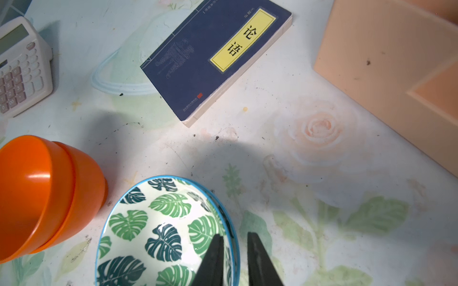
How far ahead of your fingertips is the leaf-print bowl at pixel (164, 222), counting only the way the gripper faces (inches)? Close to 2.0 inches.
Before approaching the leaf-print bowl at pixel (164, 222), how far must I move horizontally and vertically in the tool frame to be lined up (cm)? In the gripper's own frame, pointing the fingers straight at the leaf-print bowl at pixel (164, 222) calls for a shift of 6.8 centimetres left and 4.8 centimetres down.
